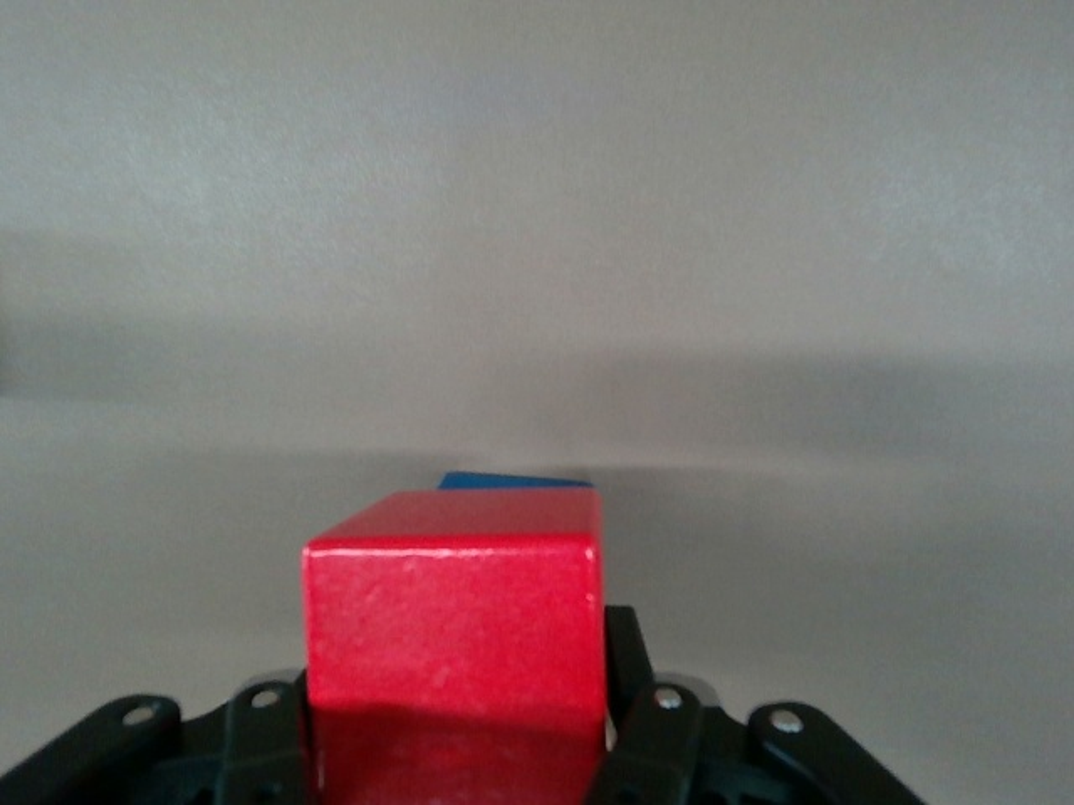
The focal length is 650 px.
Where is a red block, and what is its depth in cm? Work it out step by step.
Location: (457, 607)
Opposite edges: (309, 652), (603, 645)
Span in pixels = √((603 − 309)² + (652 − 645)²) = 294 px
Real span ≈ 5.0 cm
Distance = focal length × real span / span in pixels = 650 × 5.0 / 294 = 11.1 cm
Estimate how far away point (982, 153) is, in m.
0.192
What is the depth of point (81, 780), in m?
0.093
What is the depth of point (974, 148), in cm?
19.2
